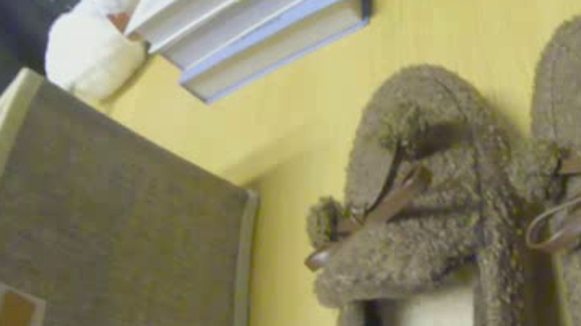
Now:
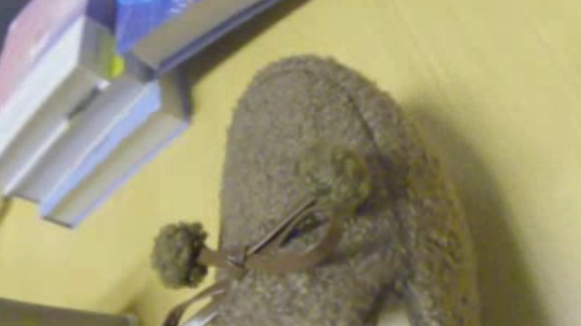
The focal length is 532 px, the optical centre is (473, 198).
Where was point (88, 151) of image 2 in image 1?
[253, 27]
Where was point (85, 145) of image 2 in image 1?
[252, 20]
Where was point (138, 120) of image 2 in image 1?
[316, 8]
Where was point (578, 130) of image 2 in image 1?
out of view
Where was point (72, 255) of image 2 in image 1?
[200, 125]
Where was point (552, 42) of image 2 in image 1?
out of view
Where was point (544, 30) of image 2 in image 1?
out of view
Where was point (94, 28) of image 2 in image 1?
out of view
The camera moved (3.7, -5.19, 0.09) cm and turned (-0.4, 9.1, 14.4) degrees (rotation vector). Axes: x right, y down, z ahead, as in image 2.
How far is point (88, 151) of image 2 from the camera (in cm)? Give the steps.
Same point in image 1: (253, 27)
Lens distortion: too large to triangulate
Depth by eye ≈ 31.8 cm
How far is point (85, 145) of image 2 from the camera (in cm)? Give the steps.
Same point in image 1: (252, 20)
Lens distortion: too large to triangulate
Depth by eye ≈ 31.3 cm
